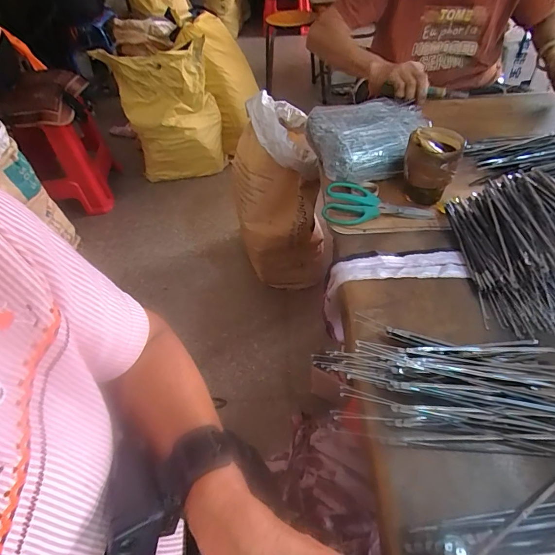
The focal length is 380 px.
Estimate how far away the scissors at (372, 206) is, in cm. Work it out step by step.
Opposite edges: (325, 199), (433, 219)
True span across the line of sight ≈ 19.1 cm
Span in pixels = √((433 - 325)² + (219 - 199)²) = 110 px
Distance = focal length · true span / span in pixels = 380 · 19.1 / 110 = 66.0 cm
